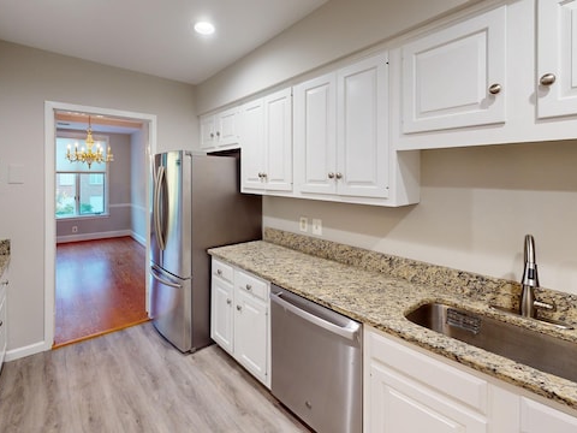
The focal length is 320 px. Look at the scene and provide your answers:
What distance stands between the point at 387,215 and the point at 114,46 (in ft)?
8.16

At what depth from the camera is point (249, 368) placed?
2.31m

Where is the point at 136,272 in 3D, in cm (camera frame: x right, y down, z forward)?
(-249, 91, 506)

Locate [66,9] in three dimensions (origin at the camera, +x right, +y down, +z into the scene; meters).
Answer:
(-1.44, -1.34, 1.96)

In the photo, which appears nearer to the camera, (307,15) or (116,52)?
(307,15)

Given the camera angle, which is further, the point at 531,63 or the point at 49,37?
the point at 49,37

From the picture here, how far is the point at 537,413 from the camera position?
1.10 m

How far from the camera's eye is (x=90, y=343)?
9.12ft

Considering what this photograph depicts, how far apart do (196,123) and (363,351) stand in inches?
115

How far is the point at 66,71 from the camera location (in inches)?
104

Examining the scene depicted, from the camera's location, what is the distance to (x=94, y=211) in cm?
744

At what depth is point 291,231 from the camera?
2840 mm

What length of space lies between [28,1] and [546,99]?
109 inches

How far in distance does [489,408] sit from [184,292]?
2149 millimetres

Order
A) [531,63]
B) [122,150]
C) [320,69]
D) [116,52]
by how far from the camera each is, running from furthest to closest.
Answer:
1. [122,150]
2. [116,52]
3. [320,69]
4. [531,63]

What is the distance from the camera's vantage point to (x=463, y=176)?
6.00 feet

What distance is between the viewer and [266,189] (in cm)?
260

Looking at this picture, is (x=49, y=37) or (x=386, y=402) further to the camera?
(x=49, y=37)

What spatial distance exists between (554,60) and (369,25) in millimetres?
893

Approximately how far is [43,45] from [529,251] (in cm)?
351

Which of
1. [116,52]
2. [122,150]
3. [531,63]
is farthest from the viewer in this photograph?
[122,150]

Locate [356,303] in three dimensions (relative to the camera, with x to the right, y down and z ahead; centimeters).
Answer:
(33, 43, 166)

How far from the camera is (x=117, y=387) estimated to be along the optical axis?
2.22 meters
